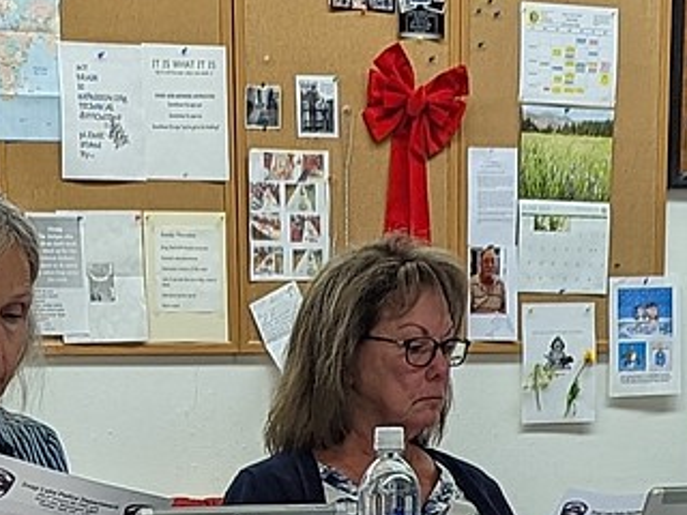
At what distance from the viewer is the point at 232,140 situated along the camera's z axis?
3585mm

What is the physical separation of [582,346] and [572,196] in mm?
342

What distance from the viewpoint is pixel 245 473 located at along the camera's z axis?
2.26 metres

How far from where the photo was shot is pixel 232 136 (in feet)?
11.8

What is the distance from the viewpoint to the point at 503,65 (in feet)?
12.7

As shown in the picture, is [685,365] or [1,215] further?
[685,365]

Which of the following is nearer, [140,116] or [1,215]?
[1,215]

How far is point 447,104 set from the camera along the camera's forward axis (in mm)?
3794

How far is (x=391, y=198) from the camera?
3.77m

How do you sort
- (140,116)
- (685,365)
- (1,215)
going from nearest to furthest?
(1,215) < (140,116) < (685,365)

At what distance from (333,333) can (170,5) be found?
54.5 inches

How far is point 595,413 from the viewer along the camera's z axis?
4047 mm

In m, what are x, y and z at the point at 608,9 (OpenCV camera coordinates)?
(0.59, -0.56, 3.98)

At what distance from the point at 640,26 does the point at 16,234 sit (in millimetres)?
2270

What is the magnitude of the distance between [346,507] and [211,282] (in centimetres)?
146

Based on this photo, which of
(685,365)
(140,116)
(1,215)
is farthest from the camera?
(685,365)

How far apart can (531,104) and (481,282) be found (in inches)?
16.3

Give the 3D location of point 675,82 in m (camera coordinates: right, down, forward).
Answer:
(0.74, -0.40, 4.07)

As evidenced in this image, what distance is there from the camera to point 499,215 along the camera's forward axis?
3.89m

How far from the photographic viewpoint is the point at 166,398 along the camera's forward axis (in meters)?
3.55

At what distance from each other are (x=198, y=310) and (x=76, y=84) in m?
0.54

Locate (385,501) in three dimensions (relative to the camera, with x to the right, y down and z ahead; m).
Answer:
(0.04, 0.26, 1.87)

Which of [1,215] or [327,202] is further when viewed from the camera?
[327,202]
